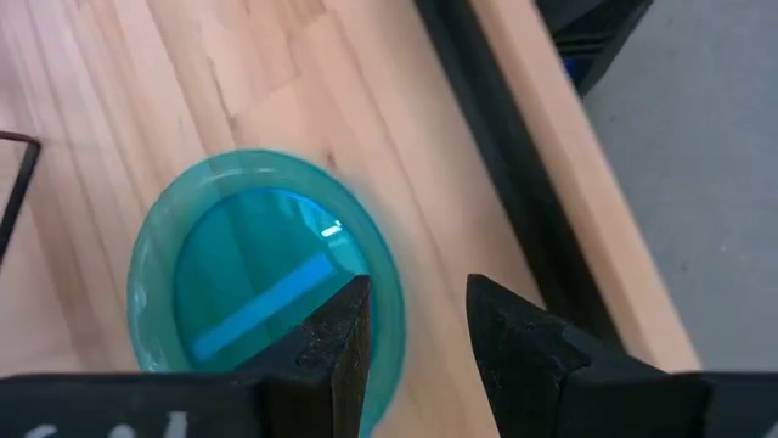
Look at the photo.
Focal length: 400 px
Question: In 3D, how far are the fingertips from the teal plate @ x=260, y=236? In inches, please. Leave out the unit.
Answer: 5.0

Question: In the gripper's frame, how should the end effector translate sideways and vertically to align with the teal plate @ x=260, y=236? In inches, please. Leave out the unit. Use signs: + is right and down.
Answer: -3.1, 1.0

